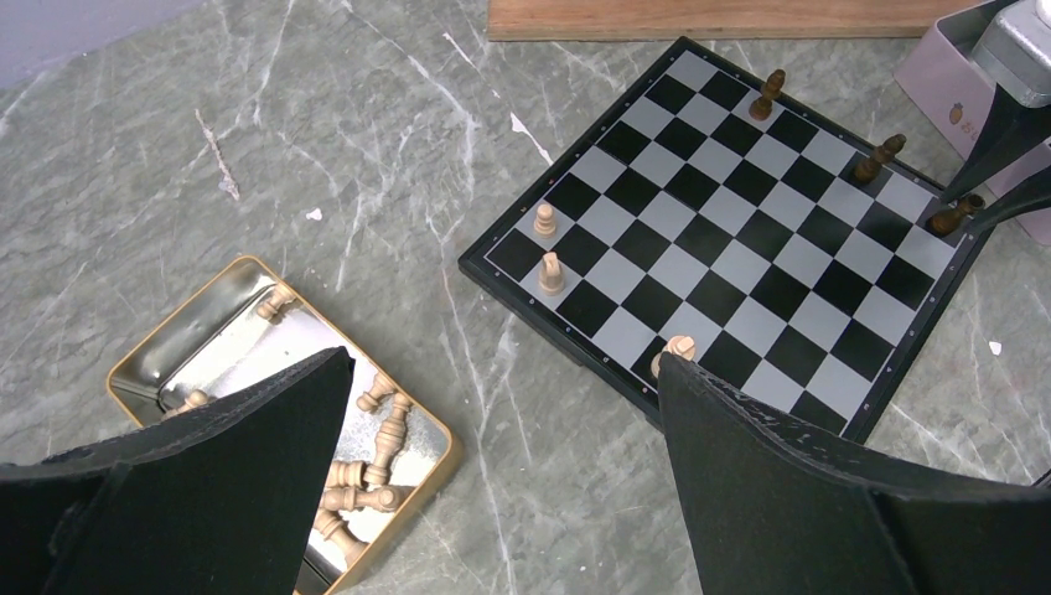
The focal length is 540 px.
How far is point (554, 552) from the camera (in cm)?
32.6
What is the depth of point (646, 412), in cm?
34.3
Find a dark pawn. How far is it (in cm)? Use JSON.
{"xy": [943, 223], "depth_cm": 38.5}
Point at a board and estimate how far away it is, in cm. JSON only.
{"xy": [724, 242], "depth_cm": 38.3}
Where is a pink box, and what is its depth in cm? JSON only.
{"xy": [947, 86], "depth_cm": 41.8}
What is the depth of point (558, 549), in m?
0.326
